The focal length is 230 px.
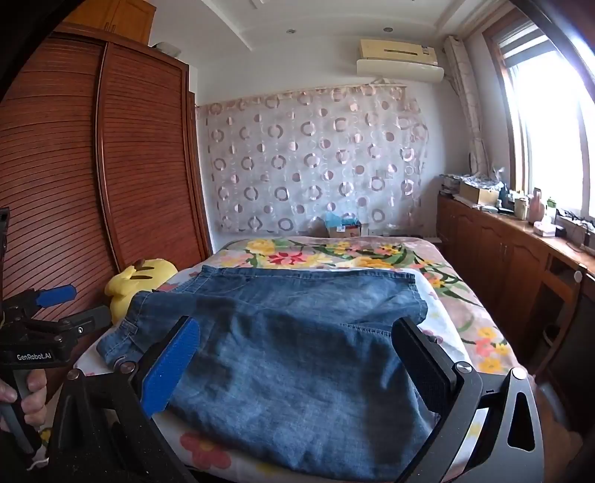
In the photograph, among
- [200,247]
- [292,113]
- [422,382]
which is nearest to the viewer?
[422,382]

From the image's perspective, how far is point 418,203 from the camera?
6.279 feet

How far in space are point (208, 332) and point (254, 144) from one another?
2.170 meters

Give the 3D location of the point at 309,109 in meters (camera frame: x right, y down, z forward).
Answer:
(0.127, -1.325, 1.842)

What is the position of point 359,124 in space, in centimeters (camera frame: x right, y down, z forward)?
(56.8, -116.8, 180.7)

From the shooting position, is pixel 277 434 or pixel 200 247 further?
pixel 200 247

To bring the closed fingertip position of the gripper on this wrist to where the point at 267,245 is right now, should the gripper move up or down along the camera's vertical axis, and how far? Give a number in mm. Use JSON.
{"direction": "up", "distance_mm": 84}

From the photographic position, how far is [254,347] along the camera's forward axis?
9.22 inches

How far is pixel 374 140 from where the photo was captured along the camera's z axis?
6.002 feet

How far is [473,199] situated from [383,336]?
1.606 meters

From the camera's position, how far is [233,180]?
2256 mm

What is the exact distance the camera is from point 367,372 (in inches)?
7.79

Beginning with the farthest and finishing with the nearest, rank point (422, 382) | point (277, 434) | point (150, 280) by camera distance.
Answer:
point (150, 280) → point (277, 434) → point (422, 382)

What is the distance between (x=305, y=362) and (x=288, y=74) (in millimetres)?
2363

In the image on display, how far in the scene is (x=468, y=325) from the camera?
393 millimetres

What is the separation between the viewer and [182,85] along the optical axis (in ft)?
4.039

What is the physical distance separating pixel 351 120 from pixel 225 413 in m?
2.196

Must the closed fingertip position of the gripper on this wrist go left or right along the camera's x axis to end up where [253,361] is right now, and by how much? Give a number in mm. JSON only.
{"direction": "left", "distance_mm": 44}

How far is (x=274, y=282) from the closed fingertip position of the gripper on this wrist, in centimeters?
27.7

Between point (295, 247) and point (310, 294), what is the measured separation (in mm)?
876

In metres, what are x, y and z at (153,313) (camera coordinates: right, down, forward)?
(-0.209, 0.087, 0.289)

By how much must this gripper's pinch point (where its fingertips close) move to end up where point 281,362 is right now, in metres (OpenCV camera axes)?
(-0.015, 0.073, 0.090)

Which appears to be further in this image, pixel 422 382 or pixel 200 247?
pixel 200 247

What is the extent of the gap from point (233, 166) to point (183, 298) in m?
2.171

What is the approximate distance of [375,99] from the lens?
5.478 feet

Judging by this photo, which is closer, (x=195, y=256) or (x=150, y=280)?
(x=150, y=280)

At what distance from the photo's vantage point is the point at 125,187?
2.954 feet
